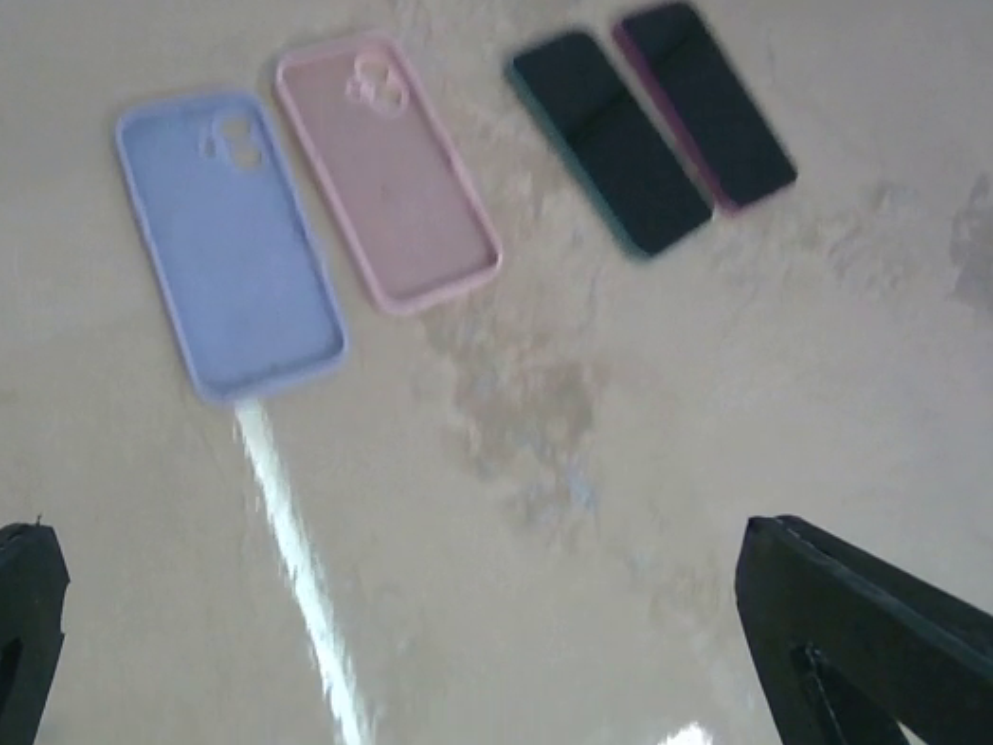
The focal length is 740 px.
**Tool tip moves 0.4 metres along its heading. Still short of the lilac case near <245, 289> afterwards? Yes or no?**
No

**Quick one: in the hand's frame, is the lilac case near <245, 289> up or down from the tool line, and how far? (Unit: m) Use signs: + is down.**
0.076

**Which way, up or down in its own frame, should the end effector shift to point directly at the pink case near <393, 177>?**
down

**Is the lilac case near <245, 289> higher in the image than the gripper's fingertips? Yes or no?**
Yes

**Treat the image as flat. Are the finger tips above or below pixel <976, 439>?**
Below

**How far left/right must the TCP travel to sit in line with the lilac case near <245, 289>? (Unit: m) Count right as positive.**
-0.073

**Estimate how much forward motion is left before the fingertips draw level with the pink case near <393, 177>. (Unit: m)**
0.318

